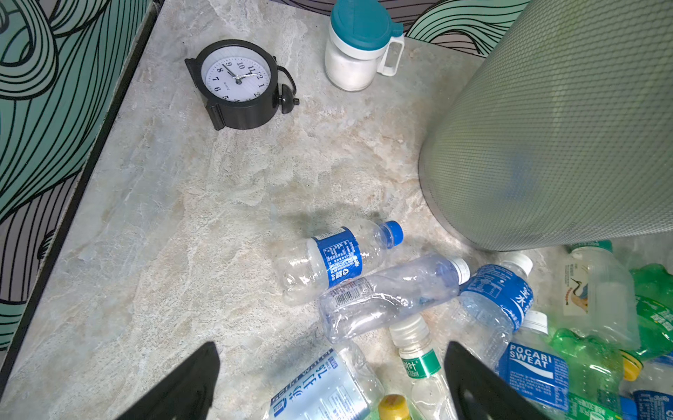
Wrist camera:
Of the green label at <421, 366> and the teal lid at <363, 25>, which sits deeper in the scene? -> the teal lid
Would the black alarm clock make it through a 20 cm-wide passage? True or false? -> true
